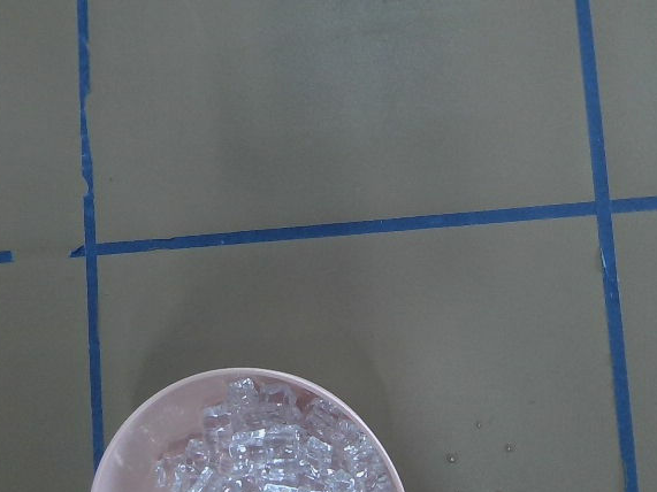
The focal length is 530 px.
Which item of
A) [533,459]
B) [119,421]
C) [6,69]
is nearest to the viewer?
[533,459]

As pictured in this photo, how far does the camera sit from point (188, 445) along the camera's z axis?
392mm

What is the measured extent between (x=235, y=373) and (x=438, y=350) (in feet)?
0.531

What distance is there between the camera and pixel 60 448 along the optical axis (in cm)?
43.6

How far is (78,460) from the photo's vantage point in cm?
43.4

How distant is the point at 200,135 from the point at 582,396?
357 mm

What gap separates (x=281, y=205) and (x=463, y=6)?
21.1 cm

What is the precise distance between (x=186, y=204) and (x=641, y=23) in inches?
14.84

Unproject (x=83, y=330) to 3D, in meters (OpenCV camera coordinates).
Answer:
(-0.205, 0.071, 0.439)

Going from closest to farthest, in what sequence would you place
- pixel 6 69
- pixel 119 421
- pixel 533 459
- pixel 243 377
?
pixel 243 377
pixel 533 459
pixel 119 421
pixel 6 69

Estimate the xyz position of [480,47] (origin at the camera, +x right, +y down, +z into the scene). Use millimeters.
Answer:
(118, -154, 416)

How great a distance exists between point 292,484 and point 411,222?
21.0cm

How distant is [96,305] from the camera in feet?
1.442

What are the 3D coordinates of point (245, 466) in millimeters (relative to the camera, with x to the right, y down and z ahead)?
(-59, 158, 380)

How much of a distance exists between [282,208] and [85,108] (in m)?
0.193

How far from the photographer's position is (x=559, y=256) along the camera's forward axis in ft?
1.317

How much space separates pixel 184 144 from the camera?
438 mm

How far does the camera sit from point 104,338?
1.434 ft

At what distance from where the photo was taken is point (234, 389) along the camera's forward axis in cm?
37.5

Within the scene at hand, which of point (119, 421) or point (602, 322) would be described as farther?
point (119, 421)

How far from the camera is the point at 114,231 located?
441 mm

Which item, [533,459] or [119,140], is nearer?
[533,459]

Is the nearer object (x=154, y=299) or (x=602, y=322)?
(x=602, y=322)
